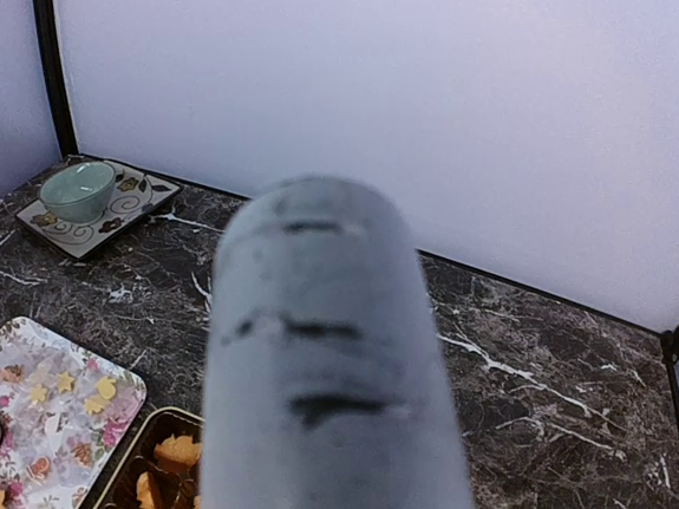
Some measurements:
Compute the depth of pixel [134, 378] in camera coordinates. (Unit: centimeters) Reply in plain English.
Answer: Looking through the camera, pixel [134, 378] is about 33.2 centimetres away.
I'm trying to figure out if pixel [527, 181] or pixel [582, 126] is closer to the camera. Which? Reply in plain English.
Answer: In the comparison between pixel [527, 181] and pixel [582, 126], the closer to the camera is pixel [582, 126].
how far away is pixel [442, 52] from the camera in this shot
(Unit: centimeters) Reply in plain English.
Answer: The camera sees pixel [442, 52] at a depth of 41.6 centimetres.
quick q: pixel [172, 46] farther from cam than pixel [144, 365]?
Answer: yes
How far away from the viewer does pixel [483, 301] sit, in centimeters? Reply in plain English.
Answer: Pixel [483, 301] has a depth from the camera of 48.8 centimetres.
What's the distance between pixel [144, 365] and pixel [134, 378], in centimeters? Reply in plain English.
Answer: Between pixel [144, 365] and pixel [134, 378], the distance is 3.0 centimetres.
